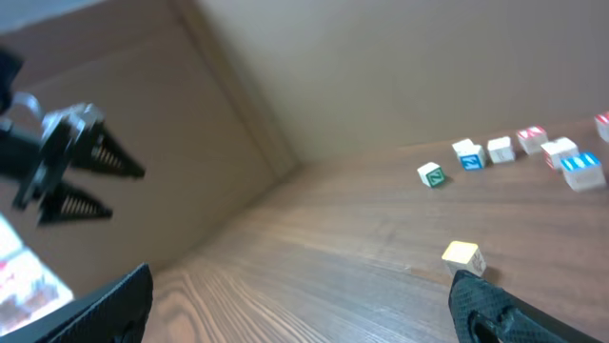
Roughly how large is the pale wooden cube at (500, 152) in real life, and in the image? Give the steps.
Actual span ≈ 4.1 cm
Edges: (497, 138), (503, 162)
Span in the image = sqrt((503 - 497)^2 + (162 - 138)^2) = 25 px
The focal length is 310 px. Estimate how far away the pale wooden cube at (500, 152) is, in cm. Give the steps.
Distance = focal length * actual span / span in the image = 310 * 4.1 / 25 = 50.8 cm
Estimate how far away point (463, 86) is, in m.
0.61
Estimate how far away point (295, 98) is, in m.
0.98
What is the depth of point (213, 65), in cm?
101.4
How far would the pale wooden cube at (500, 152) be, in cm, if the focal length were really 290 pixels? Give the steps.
Distance = focal length * actual span / span in the image = 290 * 4.1 / 25 = 47.6 cm
